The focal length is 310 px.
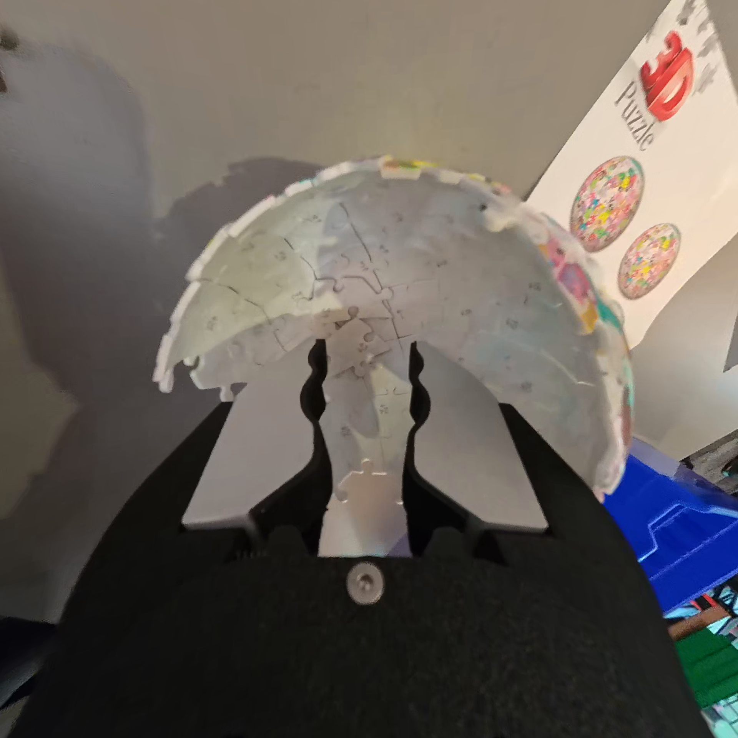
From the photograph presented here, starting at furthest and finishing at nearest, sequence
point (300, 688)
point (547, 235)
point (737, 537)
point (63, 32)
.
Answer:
point (737, 537), point (63, 32), point (547, 235), point (300, 688)

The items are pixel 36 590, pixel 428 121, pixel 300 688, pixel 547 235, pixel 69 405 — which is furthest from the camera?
pixel 36 590

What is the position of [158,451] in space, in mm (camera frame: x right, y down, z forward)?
(-122, 48, 179)

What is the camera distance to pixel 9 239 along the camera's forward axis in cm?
11.4

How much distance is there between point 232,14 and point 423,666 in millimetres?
171

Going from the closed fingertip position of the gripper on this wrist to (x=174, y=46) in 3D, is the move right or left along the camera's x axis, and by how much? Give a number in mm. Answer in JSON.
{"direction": "left", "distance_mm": 62}

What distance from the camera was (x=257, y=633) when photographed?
0.044 m

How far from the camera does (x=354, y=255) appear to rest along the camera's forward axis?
121mm

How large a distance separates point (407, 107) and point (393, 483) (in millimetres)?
236

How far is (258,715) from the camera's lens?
3.7cm

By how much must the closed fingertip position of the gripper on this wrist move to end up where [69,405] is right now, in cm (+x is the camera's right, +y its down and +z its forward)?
(-14.7, 2.8, 0.9)

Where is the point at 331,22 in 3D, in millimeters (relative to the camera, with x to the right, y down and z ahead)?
(-13, -118, 106)

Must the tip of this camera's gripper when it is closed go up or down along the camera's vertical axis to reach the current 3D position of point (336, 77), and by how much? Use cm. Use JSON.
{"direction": "up", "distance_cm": 9.7}

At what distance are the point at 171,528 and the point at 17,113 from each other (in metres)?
0.140

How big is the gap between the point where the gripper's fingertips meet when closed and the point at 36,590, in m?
0.291

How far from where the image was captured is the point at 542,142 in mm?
143

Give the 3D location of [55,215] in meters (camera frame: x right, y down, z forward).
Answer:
(-0.115, -0.056, 0.114)

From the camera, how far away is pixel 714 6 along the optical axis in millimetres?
131

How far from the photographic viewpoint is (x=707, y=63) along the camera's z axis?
0.142 metres

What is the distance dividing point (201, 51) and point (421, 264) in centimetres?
10.0

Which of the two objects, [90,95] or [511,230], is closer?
[511,230]

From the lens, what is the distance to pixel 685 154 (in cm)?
16.3

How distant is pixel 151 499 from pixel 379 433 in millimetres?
104

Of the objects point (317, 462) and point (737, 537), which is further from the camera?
point (737, 537)

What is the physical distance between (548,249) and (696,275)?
0.245 m

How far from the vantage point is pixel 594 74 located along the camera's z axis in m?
0.133

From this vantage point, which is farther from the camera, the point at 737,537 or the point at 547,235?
the point at 737,537
